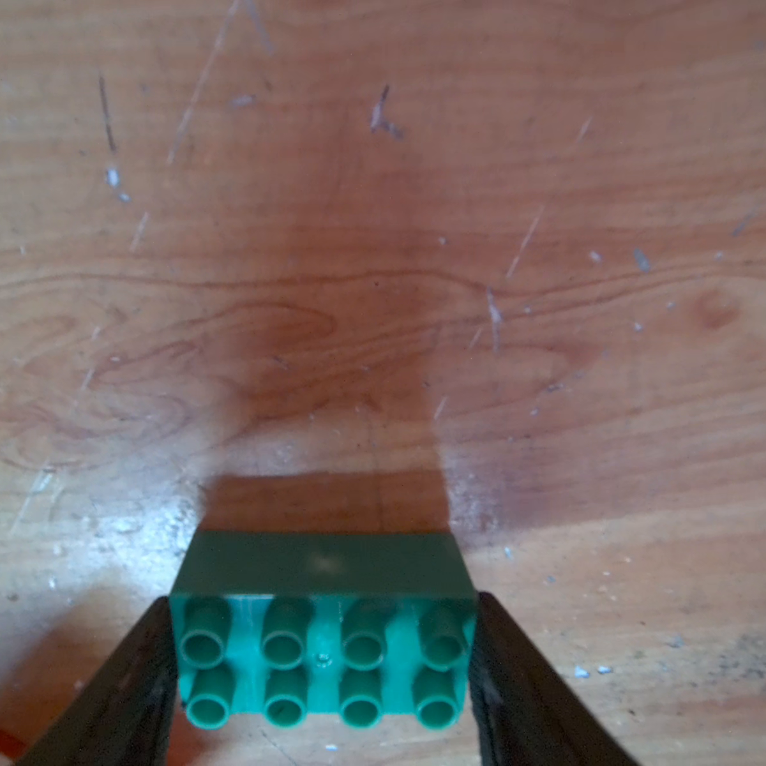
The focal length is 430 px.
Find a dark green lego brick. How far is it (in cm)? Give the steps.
Pixel: (315, 623)
Opposite edges: (174, 629), (473, 630)
Apparent size = sqrt((473 - 174)^2 + (630 - 629)^2) = 299 px
True size: about 5.9 cm
Distance from the camera = focal length * true size / apparent size = 430 * 5.9 / 299 = 8.5 cm
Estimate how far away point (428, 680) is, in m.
0.086
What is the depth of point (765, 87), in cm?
8.2
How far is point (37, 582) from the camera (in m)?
0.112
